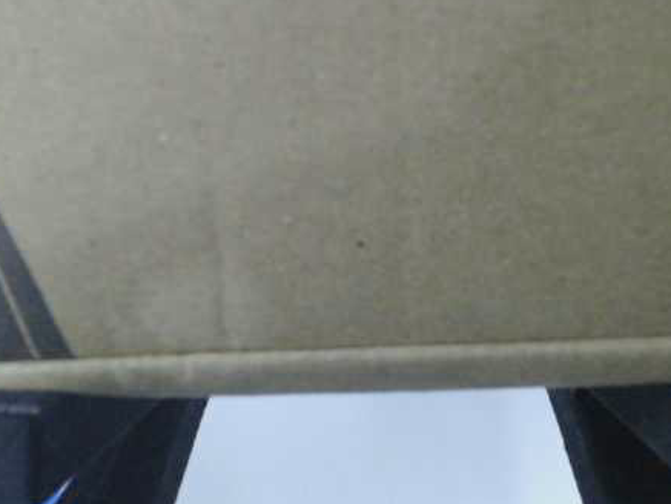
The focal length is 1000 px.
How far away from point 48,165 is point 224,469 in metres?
0.243

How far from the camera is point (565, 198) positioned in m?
0.092

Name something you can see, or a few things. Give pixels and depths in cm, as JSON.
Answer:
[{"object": "box", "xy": [373, 103], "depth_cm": 9.0}, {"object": "white stand", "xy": [373, 478], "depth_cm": 32.1}]

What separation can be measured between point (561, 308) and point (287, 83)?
0.034 metres

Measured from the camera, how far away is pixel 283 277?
97mm

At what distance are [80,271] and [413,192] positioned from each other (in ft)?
0.109

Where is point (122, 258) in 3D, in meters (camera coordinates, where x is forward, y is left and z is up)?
(0.097, 0.021, -0.001)

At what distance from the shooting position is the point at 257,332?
99mm

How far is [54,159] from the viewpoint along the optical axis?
0.094 meters

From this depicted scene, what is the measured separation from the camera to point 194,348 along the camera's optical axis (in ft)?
0.327

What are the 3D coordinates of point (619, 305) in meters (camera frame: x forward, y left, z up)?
(0.096, -0.027, -0.005)

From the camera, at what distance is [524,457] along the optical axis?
0.317 meters

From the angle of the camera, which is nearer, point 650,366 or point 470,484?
point 650,366

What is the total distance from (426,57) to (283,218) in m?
0.020

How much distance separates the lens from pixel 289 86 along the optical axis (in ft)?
0.296

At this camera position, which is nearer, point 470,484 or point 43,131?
point 43,131

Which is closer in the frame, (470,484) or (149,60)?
(149,60)

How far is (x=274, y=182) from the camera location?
93 mm
